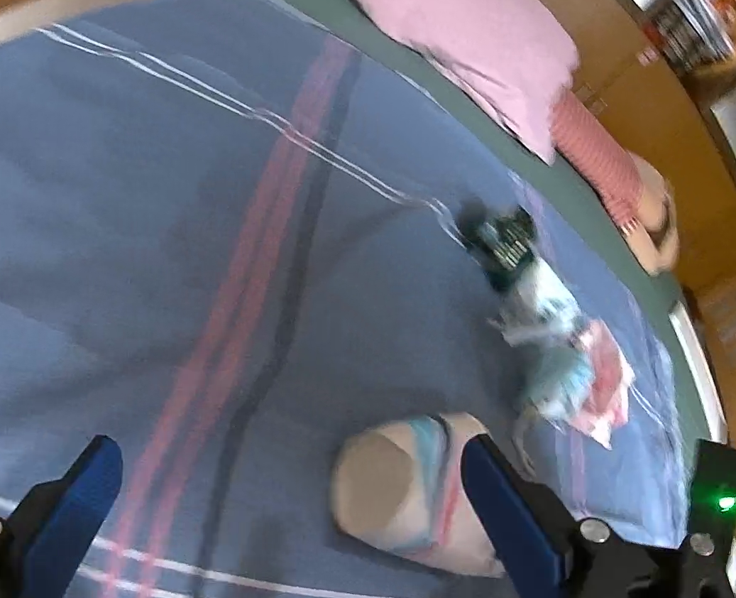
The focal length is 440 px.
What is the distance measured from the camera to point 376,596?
183 mm

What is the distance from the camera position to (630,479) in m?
0.424

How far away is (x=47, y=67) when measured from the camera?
20.7 centimetres

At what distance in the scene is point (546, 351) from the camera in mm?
351

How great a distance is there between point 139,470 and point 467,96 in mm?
748

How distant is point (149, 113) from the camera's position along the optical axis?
0.242 metres

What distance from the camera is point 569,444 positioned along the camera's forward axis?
35.8 centimetres

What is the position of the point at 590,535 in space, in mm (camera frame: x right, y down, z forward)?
(46, 44, 69)

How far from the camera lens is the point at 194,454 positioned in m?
0.165

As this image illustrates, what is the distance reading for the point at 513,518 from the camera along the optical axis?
0.084 meters

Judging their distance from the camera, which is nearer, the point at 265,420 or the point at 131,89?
the point at 265,420

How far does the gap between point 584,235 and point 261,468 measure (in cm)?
72.7

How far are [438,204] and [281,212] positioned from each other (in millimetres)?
183

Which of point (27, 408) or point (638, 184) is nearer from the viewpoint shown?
point (27, 408)

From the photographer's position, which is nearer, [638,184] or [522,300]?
[522,300]

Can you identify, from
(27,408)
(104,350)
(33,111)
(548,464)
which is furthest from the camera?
(548,464)

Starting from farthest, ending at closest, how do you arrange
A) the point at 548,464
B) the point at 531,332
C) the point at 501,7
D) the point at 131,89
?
the point at 501,7 → the point at 531,332 → the point at 548,464 → the point at 131,89

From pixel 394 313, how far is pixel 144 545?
203mm

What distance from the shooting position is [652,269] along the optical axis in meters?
1.042

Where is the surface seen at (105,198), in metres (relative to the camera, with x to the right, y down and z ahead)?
(-0.135, -0.055, 0.194)

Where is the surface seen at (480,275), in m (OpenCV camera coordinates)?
(0.101, -0.022, 0.385)

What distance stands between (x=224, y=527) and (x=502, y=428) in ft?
0.710

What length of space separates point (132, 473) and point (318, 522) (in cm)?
8.9
